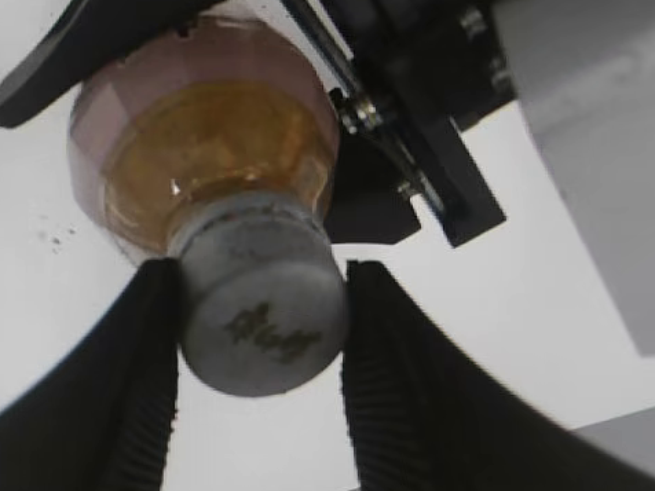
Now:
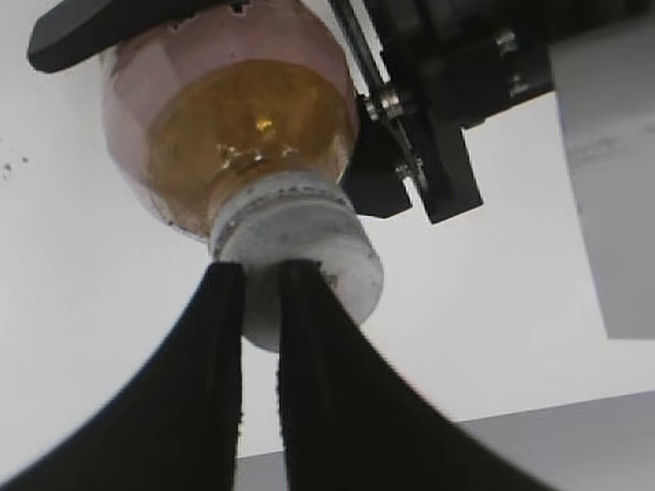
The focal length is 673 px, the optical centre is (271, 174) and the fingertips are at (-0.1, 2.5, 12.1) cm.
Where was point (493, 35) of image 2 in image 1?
[456, 16]
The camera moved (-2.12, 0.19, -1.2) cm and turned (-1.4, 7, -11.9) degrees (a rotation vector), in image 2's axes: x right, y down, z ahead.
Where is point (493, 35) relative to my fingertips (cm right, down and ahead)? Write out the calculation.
Match in image 1: (456, 16)
Lens distortion: small
With the camera's turn undone = (456, 16) rotated by (1.4, -7, 11.9) degrees = (401, 36)
Disparity in x = 401 - 493 = -92 px
Pixels from centre = 401 - 271 = 130 px
Depth = (focal length · move right - pixels from centre · move ahead) / disparity = (673 · (-2.12) - 130 · (-1.2)) / (-92) = (-1426.76 - (-156)) / (-92) = -1270.76 / (-92) = 13.8 cm
Right of the camera = (x - centre x) · depth / focal length = (493 - 271) · 13.8 / 673 = 4.6 cm
Down from the camera = (y - centre y) · depth / focal length = (35 - 174) · 13.8 / 673 = -2.9 cm
Offset = (right, down, depth) - fingertips = (4.6, -2.9, 13.8) - (-0.1, 2.5, 12.1) = (4.7, -5.4, 1.7) cm
Between the fingers? no
